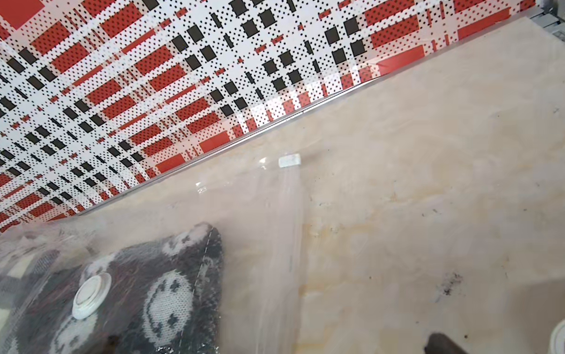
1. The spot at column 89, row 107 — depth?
~55.8 cm.
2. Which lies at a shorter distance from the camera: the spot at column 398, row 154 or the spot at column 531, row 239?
The spot at column 531, row 239.
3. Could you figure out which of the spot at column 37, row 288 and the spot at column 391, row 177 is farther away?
The spot at column 37, row 288.
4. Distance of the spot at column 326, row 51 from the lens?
~52.5 cm.
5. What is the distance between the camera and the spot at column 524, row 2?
~46.3 cm.
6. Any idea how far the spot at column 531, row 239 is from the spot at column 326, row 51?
~37.6 cm.
